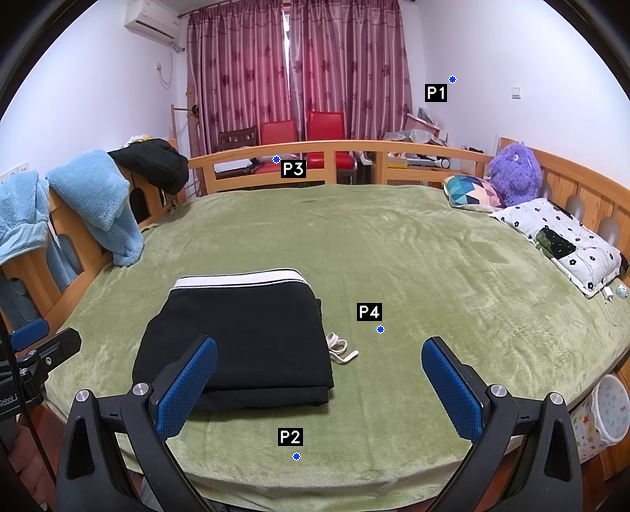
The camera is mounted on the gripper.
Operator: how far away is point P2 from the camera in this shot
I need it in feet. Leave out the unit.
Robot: 0.8
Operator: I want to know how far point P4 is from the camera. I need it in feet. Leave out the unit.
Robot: 1.4
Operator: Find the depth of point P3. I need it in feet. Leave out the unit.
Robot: 6.6
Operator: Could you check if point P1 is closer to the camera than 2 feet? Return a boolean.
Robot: False
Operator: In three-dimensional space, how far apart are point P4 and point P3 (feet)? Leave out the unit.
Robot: 6.4
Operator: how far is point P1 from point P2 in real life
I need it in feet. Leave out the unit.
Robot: 8.8
